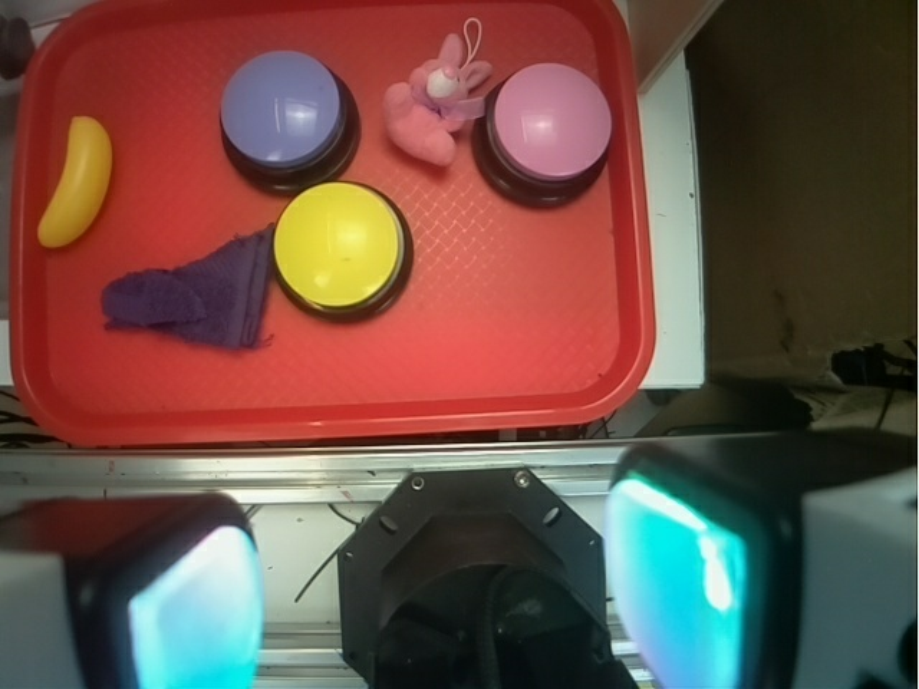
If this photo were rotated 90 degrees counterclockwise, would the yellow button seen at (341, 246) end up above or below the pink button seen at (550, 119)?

below

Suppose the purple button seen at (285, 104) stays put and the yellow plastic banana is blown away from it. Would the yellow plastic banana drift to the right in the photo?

no

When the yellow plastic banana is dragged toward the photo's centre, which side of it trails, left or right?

left

